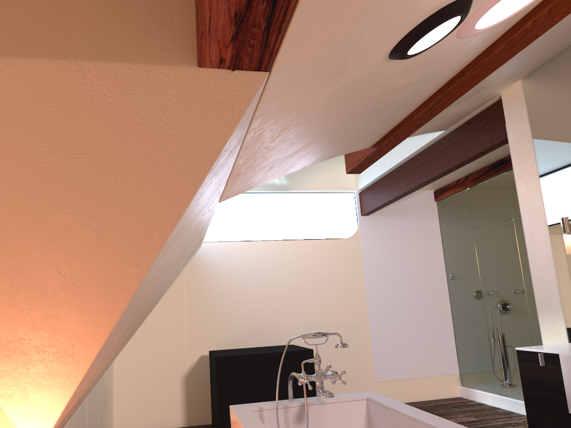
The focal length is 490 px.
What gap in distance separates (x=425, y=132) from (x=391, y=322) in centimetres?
285

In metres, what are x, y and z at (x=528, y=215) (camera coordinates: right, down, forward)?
(1.56, -0.11, 3.17)

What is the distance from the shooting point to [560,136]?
2.89m

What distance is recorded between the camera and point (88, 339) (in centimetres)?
151

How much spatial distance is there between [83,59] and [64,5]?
11cm

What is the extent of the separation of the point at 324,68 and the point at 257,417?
6.37ft

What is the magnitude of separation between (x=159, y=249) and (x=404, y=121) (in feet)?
5.73

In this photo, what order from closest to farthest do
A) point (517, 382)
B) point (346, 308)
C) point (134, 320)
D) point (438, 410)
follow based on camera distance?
point (134, 320) < point (517, 382) < point (438, 410) < point (346, 308)

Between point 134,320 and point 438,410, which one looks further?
point 438,410

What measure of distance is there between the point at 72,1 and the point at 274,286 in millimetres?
4867

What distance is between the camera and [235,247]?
5578 millimetres

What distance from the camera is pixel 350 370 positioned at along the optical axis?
18.5 ft

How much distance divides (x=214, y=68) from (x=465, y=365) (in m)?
5.68

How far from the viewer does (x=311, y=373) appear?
14.5ft

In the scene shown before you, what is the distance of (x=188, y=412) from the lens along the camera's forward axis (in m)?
5.19

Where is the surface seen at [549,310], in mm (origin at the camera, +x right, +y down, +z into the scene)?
(1614, 467, 3021)

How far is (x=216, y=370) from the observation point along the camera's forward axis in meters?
4.24

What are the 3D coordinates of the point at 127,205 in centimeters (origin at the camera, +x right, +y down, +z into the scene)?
(-35, -6, 108)

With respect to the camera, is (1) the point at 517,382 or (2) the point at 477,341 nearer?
(1) the point at 517,382

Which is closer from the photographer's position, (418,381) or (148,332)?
(148,332)

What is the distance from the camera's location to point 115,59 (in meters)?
0.83

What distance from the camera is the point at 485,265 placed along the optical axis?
17.4ft

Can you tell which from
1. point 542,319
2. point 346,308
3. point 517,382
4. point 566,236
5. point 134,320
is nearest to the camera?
point 134,320
